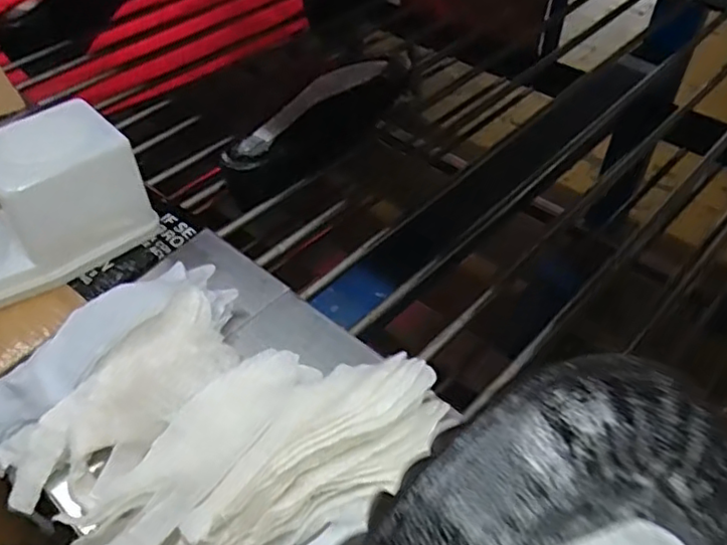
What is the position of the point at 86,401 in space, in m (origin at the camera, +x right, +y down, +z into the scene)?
(-0.196, 0.091, 0.447)

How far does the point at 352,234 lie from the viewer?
0.667 metres

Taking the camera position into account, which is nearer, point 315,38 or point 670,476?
point 670,476

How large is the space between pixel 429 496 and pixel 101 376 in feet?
1.264

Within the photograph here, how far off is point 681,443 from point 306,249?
53.5 cm

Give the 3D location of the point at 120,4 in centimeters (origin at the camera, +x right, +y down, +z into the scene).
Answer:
(-39.4, -43.4, 102.6)

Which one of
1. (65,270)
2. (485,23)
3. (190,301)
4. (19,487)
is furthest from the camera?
(485,23)

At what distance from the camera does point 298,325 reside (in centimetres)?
53.2

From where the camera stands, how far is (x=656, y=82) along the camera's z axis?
1.091m

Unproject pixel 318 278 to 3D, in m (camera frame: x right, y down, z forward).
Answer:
(-0.045, 0.005, 0.627)

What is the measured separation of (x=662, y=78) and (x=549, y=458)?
1118mm

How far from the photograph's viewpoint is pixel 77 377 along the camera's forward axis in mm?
459

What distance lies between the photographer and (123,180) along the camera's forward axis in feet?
1.785

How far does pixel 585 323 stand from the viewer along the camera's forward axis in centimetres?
103.2

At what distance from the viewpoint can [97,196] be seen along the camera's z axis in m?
0.536

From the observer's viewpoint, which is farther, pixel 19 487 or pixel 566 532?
pixel 19 487

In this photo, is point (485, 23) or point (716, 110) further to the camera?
point (485, 23)

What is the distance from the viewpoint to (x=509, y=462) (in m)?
0.136

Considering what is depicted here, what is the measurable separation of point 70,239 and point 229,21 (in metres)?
0.701

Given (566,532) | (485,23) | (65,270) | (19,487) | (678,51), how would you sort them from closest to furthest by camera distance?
(566,532) → (19,487) → (65,270) → (678,51) → (485,23)

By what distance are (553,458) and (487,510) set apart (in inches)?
0.71

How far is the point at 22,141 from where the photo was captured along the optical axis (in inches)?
20.51
